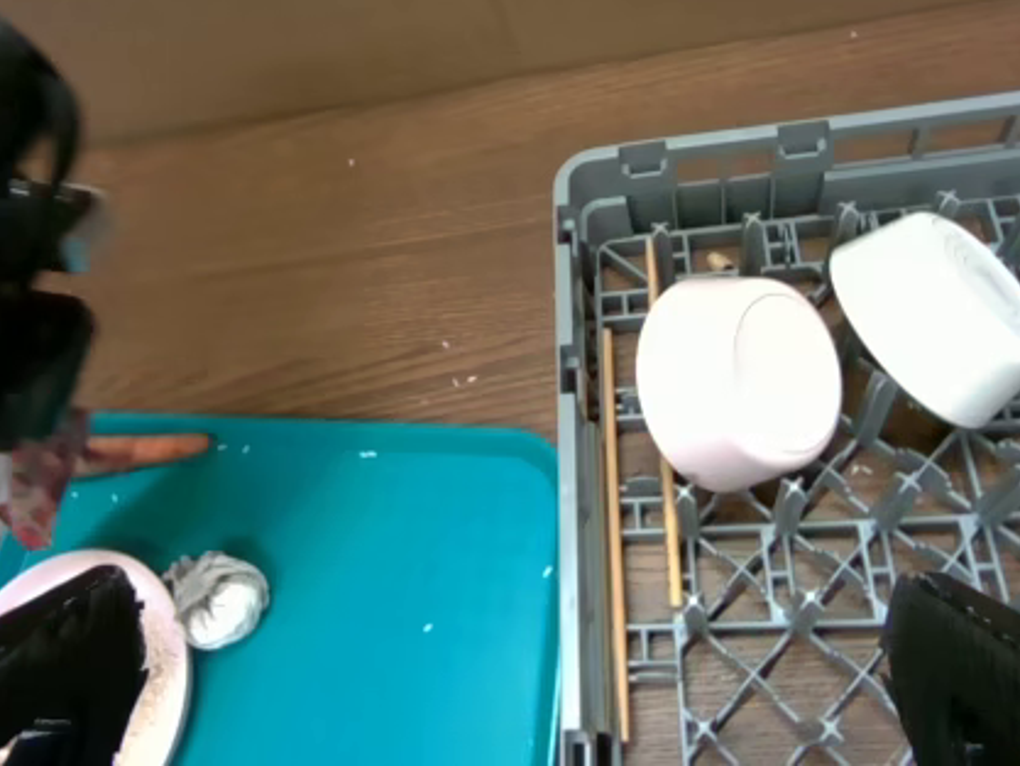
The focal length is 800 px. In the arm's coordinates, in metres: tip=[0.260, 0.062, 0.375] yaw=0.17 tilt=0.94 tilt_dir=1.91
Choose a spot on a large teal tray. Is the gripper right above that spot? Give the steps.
Large teal tray: at (392, 517)
Going straight down, the gripper lands at: (668, 721)
Gap right in the picture ≈ -0.169 m
Gap up in the picture ≈ 0.119 m
Picture right, in the arm's axes = (cos(yaw), sin(yaw)) = (cos(0.17), sin(0.17)) = (0.986, 0.169)
Picture up, in the arm's axes = (-sin(yaw), cos(yaw)) = (-0.169, 0.986)
Move = gap right * picture right + gap up * picture up = -0.169 * (0.986, 0.169) + 0.119 * (-0.169, 0.986) = (-0.187, 0.089) m
Goal = tip + move = (0.260, 0.062) + (-0.187, 0.089) = (0.073, 0.151) m
Distance to move = sqrt((-0.187)^2 + 0.089^2) = 0.207 m
Lined up (within 0.02 m)? 0.207 >= 0.02, so no
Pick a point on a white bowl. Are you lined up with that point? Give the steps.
White bowl: at (735, 353)
Going straight down, the gripper lands at: (668, 721)
Gap right in the picture ≈ 0.049 m
Gap up in the picture ≈ 0.156 m
Picture right, in the arm's axes = (cos(yaw), sin(yaw)) = (cos(0.17), sin(0.17)) = (0.986, 0.169)
Picture up, in the arm's axes = (-sin(yaw), cos(yaw)) = (-0.169, 0.986)
Move = gap right * picture right + gap up * picture up = 0.049 * (0.986, 0.169) + 0.156 * (-0.169, 0.986) = (0.022, 0.162) m
Goal = tip + move = (0.260, 0.062) + (0.022, 0.162) = (0.282, 0.224) m
Distance to move = sqrt(0.022^2 + 0.162^2) = 0.163 m
Lined up (within 0.02 m)? 0.163 >= 0.02, so no
